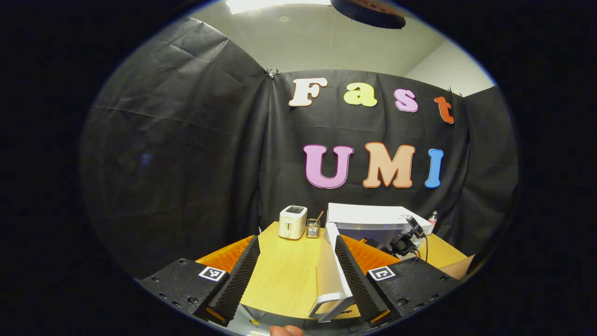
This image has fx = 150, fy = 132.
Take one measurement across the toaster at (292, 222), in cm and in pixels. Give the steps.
Real span ≈ 14.1 cm
Edge pixels: (278, 220), (306, 224)
Span in the image = √((306 - 278)² + (224 - 220)²) = 28 px
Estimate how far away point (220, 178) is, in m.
0.65
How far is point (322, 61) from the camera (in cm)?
101.0
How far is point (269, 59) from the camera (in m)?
1.18
